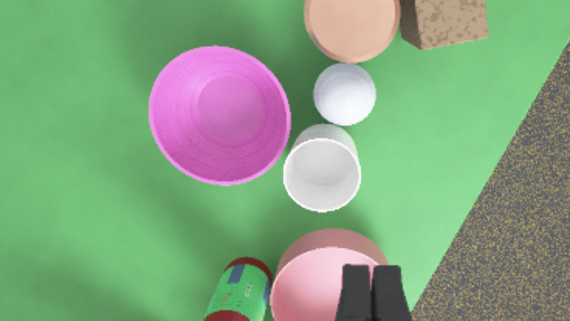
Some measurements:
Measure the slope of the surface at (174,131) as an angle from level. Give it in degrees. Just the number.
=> 56
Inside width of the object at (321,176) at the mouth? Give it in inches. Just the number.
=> 2.6
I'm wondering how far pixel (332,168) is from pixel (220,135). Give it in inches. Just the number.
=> 4.5
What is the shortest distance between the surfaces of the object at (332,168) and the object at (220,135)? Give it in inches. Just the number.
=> 0.2
